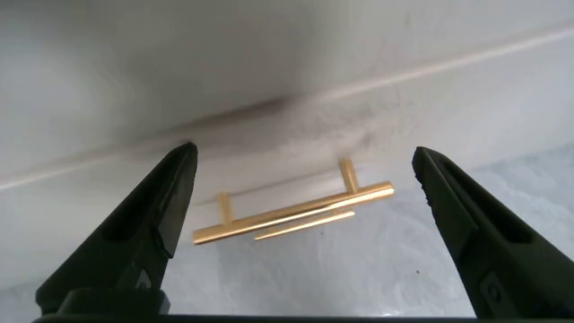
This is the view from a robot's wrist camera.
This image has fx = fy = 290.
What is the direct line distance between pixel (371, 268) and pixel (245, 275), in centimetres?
Around 27.7 centimetres.
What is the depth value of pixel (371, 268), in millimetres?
About 630 millimetres from the camera.
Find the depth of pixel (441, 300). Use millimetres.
About 592 millimetres.
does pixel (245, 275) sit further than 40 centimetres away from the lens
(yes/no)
yes
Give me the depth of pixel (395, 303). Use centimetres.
About 61.4 centimetres from the camera.
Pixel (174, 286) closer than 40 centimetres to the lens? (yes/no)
no
